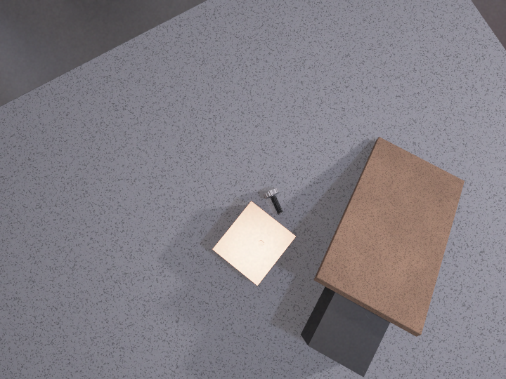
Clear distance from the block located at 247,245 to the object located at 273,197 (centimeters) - 0.9 cm
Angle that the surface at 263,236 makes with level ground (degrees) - 1 degree
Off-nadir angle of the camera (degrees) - 9 degrees
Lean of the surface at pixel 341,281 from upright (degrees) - 67 degrees
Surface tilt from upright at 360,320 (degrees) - 90 degrees
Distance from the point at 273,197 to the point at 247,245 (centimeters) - 6.6 cm
